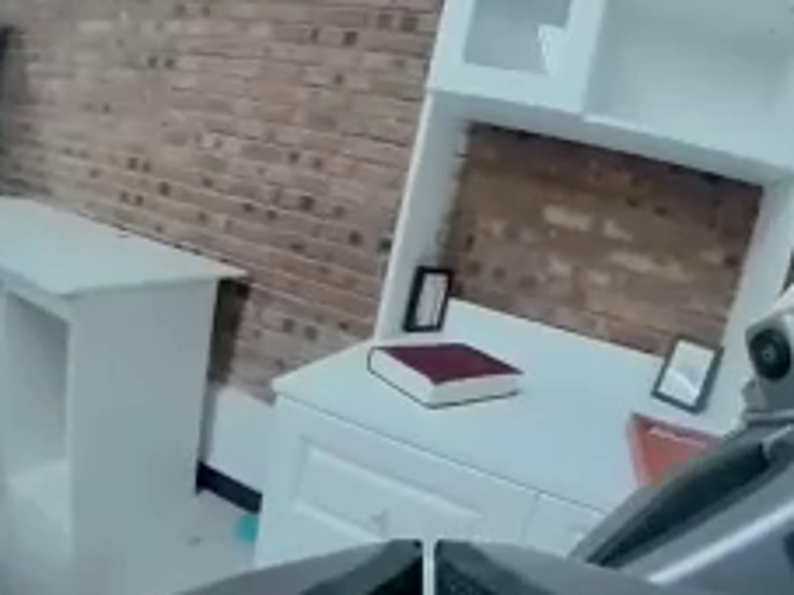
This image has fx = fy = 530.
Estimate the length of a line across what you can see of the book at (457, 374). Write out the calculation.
Actual size: about 24.1 cm
Opposite edges: (379, 374), (519, 374)
Apparent size = 519 - 379 = 140 px
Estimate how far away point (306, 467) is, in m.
0.74
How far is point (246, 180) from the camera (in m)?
1.53
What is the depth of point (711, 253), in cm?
113.2
